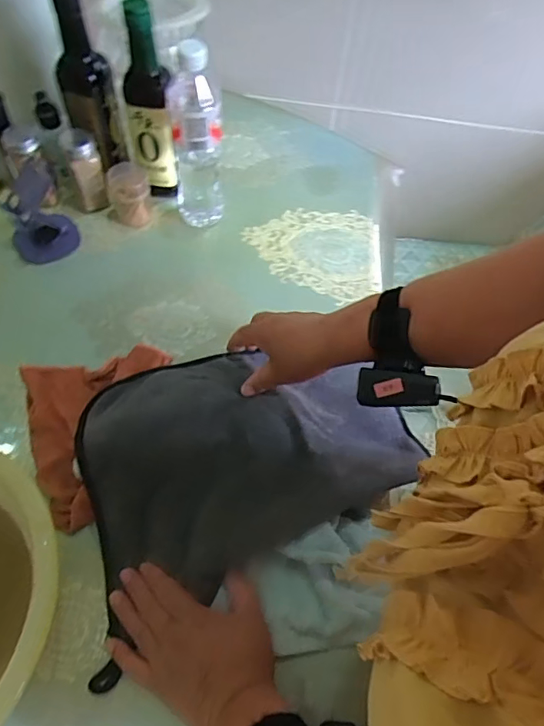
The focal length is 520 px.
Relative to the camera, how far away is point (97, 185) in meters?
0.727

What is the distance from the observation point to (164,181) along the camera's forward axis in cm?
75.3

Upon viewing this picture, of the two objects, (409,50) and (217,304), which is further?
(409,50)

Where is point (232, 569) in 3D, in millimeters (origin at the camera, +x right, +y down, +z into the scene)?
(-36, 187, 470)

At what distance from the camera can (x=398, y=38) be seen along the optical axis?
96.5 centimetres

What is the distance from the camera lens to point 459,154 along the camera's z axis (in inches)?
41.14

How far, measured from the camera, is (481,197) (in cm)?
114.2

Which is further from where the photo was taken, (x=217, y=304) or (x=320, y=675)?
(x=217, y=304)

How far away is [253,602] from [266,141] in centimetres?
70.9

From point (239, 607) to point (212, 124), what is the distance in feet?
1.744

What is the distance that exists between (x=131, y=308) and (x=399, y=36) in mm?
738

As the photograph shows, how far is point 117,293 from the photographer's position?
689 mm

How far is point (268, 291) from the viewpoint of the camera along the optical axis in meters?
0.703

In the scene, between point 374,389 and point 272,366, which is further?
point 272,366

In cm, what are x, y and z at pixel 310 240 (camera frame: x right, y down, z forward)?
(5.5, -17.9, 75.5)

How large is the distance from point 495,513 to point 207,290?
58.0cm

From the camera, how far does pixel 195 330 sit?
2.168ft

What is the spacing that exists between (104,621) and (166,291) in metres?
0.399

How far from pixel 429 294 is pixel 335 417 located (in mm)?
211

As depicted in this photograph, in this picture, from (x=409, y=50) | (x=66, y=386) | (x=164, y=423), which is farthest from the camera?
(x=409, y=50)

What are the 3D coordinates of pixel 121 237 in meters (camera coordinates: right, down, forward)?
(-0.216, -0.180, 0.742)

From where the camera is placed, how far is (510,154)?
3.382ft

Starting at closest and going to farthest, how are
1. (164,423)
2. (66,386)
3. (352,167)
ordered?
1. (164,423)
2. (66,386)
3. (352,167)
